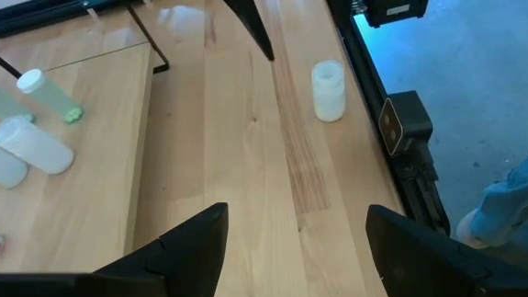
### What's the fingertip-to-target distance if the target is the white-capped bottle at (0,168)? (in cm)
The distance separating the white-capped bottle at (0,168) from the fingertips is 34.5 centimeters.

